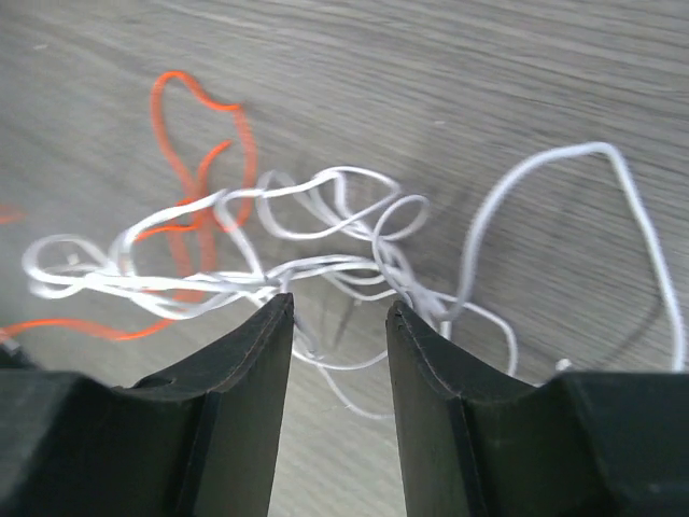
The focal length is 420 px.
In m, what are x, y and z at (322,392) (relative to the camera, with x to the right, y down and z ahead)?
(-0.011, 0.062, 0.195)

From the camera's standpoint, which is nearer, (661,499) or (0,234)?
(661,499)

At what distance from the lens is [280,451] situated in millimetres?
213

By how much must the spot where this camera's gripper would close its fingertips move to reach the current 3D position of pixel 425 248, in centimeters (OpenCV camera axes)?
(3.3, -2.2, 1.1)

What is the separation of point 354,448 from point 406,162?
0.424 ft

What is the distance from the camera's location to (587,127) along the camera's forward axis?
5.13 inches

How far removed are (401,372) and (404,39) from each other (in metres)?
0.115

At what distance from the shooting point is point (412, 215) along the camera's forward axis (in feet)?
0.526

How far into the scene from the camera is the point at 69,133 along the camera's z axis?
0.242 metres

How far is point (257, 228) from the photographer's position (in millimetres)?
194

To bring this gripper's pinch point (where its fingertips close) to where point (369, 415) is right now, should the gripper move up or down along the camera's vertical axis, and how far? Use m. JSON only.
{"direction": "down", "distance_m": 0.051}

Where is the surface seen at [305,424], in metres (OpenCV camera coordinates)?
(-0.020, 0.080, 0.203)

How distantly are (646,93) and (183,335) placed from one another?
226mm

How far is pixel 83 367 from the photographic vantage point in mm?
280

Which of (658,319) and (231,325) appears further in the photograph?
(231,325)

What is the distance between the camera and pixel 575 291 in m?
0.140

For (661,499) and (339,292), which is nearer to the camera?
(661,499)

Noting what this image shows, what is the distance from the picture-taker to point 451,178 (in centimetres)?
15.2

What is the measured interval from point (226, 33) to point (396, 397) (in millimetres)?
165

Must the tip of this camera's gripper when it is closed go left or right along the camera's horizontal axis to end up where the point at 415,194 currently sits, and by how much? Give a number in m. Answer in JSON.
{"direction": "right", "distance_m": 0.029}

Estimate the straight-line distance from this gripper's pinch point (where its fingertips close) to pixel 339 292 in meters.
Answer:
0.032

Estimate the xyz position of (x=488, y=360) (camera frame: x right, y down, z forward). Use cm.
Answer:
(5.3, 3.8, 15.7)

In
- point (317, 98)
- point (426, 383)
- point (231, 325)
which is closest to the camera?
point (426, 383)

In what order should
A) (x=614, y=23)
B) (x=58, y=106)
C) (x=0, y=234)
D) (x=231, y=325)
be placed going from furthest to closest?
(x=0, y=234), (x=58, y=106), (x=231, y=325), (x=614, y=23)

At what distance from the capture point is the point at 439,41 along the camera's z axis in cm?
14.5

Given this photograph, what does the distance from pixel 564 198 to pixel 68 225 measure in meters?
0.272

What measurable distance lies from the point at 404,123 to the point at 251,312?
0.113 metres
